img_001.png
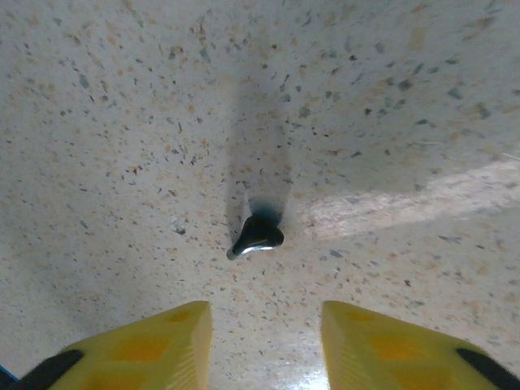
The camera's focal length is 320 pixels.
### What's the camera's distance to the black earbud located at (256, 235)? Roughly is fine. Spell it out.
five inches

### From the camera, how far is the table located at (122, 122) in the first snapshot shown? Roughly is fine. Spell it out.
five inches

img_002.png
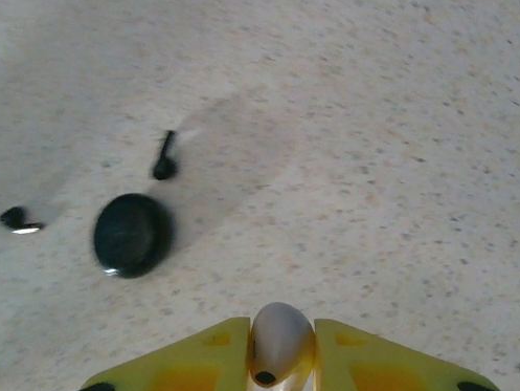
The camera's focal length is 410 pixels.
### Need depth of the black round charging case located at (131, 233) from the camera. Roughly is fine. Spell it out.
nine inches

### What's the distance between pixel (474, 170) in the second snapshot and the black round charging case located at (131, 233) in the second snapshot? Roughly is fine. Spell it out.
seven inches

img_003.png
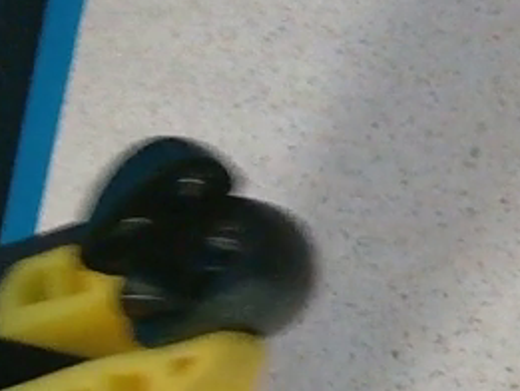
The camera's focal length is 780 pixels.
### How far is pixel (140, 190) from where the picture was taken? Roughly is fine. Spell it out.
seven inches

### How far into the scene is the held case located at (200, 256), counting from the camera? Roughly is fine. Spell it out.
seven inches

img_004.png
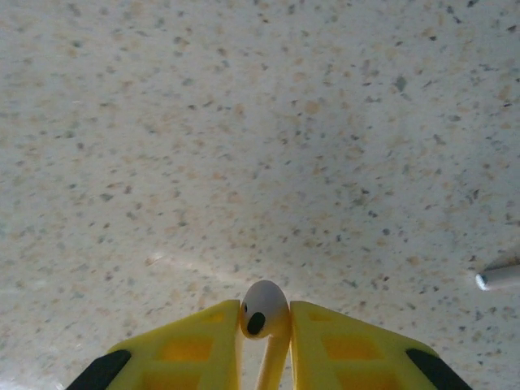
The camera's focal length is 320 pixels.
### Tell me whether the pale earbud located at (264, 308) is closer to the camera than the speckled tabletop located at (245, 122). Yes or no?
yes

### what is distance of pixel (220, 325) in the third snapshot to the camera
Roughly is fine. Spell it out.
seven inches

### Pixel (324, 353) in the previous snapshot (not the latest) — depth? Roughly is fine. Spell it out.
sixteen inches

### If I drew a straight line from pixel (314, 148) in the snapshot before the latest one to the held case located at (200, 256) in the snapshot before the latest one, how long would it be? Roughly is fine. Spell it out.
eleven inches

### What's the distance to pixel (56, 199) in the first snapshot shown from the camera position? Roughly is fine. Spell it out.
seven inches

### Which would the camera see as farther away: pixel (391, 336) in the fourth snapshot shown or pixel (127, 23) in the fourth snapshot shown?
pixel (127, 23) in the fourth snapshot shown

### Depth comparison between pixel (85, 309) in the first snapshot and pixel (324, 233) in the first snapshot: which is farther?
pixel (85, 309) in the first snapshot

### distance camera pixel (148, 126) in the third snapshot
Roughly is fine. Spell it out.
twenty-two inches

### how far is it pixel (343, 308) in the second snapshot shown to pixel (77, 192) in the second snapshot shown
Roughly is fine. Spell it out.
seven inches

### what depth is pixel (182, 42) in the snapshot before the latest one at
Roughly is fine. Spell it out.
twenty-two inches

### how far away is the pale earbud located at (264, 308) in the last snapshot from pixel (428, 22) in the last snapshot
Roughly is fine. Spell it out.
four inches

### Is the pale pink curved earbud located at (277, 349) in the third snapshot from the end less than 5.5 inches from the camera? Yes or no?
yes

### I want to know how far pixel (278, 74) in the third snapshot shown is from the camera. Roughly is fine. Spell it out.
nineteen inches

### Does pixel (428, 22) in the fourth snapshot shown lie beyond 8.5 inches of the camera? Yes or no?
no

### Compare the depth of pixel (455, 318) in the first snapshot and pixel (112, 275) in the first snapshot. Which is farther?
pixel (112, 275) in the first snapshot

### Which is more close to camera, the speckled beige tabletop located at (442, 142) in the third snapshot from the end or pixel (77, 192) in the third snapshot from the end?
the speckled beige tabletop located at (442, 142) in the third snapshot from the end

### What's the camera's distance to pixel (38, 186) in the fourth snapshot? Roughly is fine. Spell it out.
five inches

